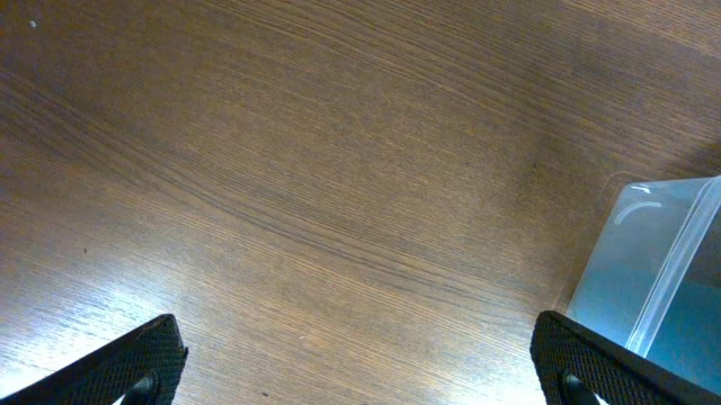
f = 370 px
> how far forward along the approach axis is the container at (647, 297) relative to the finger tips
9 centimetres
> Please say whether the container lies to the right of the robot's hand. Write 1 for yes and 0 for no.
1
